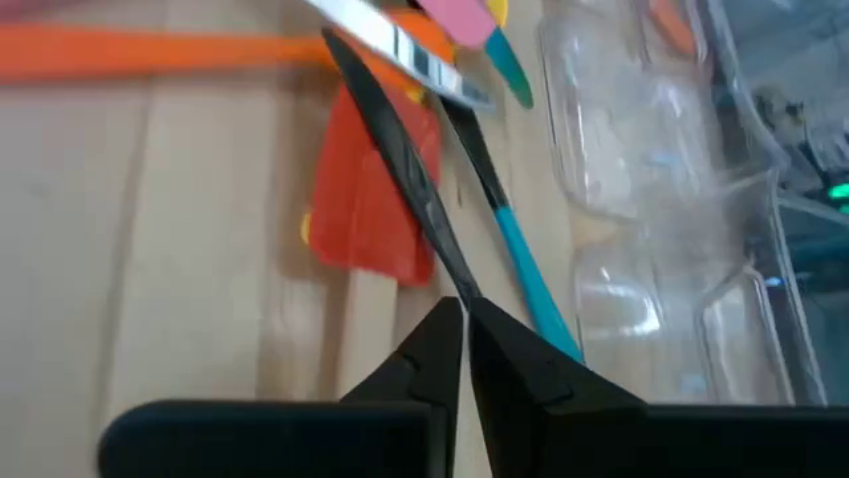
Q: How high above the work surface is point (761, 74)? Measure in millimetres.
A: 37 mm.
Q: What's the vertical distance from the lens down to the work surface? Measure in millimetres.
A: 170 mm.
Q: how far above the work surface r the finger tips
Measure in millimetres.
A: 81 mm.
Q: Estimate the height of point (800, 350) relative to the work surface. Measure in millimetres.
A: 16 mm.
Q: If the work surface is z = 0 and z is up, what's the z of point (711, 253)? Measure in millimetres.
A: 0 mm.
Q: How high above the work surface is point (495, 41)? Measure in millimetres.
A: 18 mm.
